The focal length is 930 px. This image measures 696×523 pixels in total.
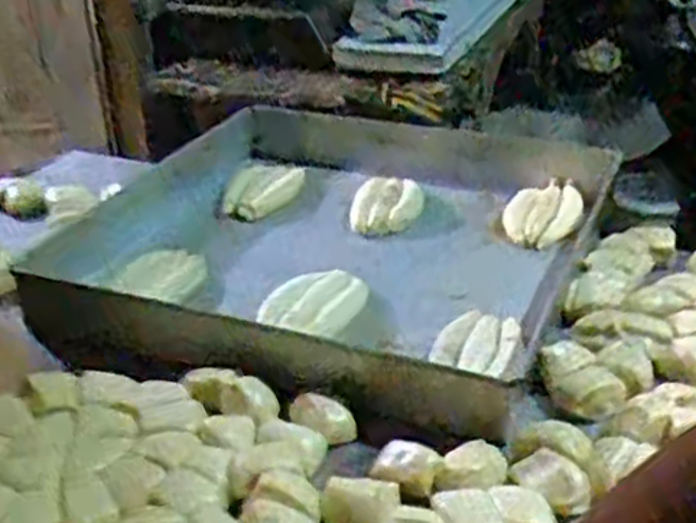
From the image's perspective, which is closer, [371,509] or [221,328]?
[371,509]

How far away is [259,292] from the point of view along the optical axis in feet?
2.995

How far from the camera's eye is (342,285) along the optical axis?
2.765ft

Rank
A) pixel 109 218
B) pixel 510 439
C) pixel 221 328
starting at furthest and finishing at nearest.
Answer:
pixel 109 218, pixel 221 328, pixel 510 439

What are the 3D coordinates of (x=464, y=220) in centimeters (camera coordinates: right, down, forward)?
(12.5, -4.4, 101.3)

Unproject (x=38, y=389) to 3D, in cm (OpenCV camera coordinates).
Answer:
(-23.9, 9.9, 71.1)

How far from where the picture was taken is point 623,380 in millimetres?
693

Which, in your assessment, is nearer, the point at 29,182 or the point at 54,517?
the point at 54,517

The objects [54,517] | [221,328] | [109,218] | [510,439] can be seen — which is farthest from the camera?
[109,218]

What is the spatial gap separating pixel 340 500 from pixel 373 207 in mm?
449

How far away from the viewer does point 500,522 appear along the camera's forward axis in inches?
22.74

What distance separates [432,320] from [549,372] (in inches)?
6.63

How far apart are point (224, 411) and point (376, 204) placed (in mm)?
377

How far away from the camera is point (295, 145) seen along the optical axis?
106.3cm

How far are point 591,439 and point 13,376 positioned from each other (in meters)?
0.498

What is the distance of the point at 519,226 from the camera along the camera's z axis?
0.958m

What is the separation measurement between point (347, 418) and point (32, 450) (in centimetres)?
22.1

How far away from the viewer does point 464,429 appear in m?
0.652

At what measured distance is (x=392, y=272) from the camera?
2.979 feet

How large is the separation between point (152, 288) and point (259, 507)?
0.337m

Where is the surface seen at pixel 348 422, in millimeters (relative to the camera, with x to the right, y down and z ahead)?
(1, 115, 663)

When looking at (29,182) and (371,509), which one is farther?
(29,182)

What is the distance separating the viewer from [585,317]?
0.778 m
